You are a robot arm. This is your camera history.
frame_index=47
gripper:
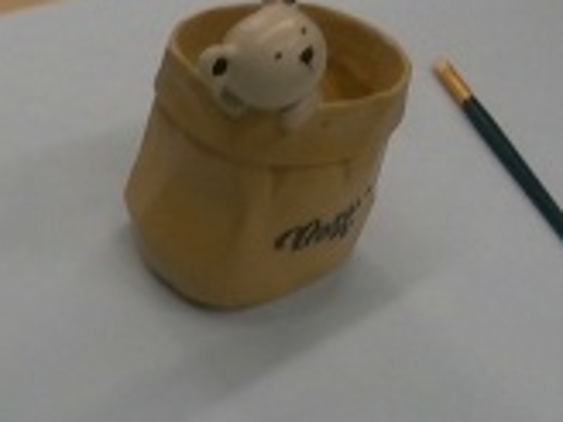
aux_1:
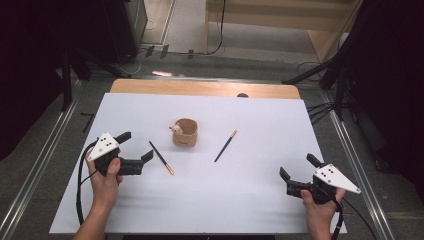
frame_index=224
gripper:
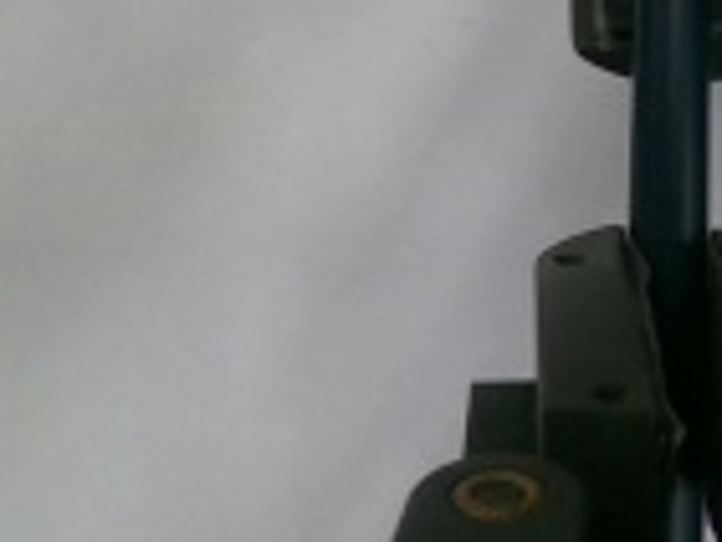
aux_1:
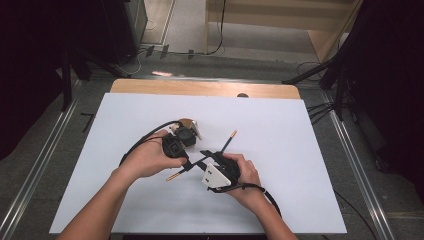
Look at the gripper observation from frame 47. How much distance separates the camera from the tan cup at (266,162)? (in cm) 21.2
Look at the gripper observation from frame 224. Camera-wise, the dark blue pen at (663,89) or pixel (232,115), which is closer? dark blue pen at (663,89)
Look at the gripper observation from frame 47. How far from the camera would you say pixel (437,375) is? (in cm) 24.7
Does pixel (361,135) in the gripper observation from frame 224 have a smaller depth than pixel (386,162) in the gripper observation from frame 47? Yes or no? yes
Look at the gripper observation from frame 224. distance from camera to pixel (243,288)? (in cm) 17.2
